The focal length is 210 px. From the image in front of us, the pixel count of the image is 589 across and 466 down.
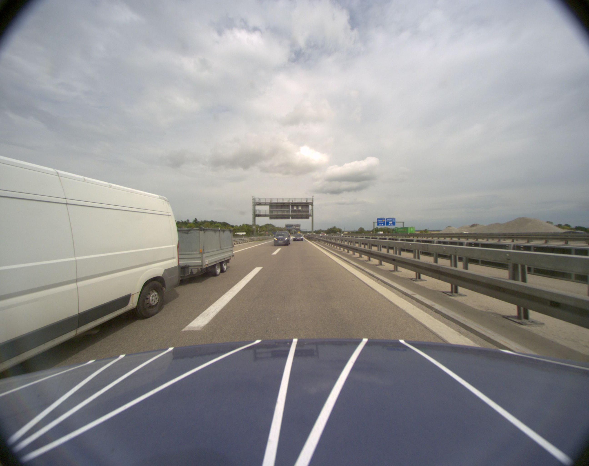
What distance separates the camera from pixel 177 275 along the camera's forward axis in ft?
15.6

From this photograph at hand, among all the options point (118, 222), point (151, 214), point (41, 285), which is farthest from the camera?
point (151, 214)

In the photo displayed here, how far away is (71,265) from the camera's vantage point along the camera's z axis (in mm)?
2579

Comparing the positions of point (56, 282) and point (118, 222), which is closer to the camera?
point (56, 282)

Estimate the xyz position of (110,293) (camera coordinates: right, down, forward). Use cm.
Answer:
(-276, 87, 308)

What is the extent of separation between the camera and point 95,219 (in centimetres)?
296

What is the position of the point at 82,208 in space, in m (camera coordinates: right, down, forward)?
(-2.89, -0.36, 2.81)

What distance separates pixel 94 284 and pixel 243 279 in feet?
16.2

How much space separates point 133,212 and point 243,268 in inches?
258

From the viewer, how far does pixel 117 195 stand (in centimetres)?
341

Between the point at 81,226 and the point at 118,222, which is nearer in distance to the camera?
the point at 81,226

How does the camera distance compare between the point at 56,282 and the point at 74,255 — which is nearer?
the point at 56,282

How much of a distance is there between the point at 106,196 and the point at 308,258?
11.0 metres

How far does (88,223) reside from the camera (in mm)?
2867

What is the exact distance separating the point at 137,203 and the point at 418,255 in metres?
6.35

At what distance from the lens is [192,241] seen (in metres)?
6.37

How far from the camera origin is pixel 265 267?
1005 cm

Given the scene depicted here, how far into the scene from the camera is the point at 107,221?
3.15 metres

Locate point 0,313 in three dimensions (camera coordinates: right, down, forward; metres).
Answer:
(-2.77, 0.73, 1.94)

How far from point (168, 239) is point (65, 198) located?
2007 mm

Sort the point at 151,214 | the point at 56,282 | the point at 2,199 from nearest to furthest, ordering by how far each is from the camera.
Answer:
the point at 2,199
the point at 56,282
the point at 151,214

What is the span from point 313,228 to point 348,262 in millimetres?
41717

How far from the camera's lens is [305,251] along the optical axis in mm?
18381
